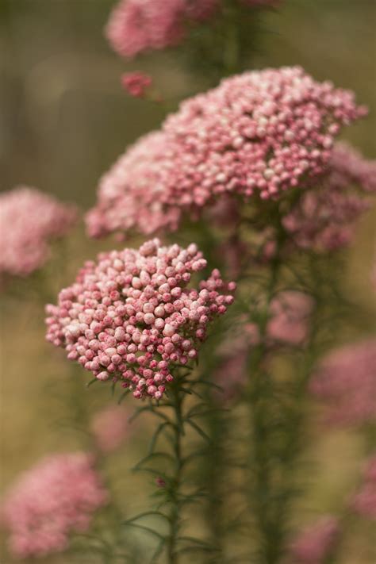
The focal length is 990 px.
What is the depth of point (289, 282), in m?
0.38
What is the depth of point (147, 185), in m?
0.36
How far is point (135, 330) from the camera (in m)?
0.29
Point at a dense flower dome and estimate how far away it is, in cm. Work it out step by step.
Position in the image: (224, 150)
Opposite edges: (86, 216), (351, 93)
Span in pixels = sqrt((351 - 86)^2 + (216 - 93)^2) = 292 px
Actual span ≈ 10.1 cm
Distance from the camera = focal length * actual span / span in pixels = 990 * 10.1 / 292 = 34.2 cm
